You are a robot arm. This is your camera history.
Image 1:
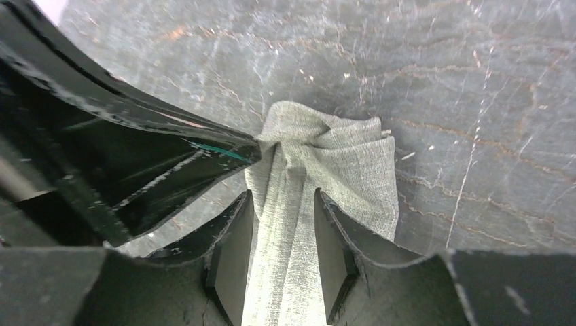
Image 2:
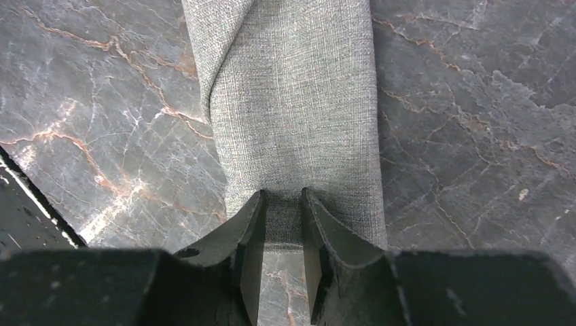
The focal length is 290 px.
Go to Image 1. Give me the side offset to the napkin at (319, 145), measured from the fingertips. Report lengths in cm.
2.1cm right.
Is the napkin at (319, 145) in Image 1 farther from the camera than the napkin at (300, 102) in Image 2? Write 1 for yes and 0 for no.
1
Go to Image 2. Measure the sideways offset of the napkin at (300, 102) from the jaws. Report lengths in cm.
0.8cm right.
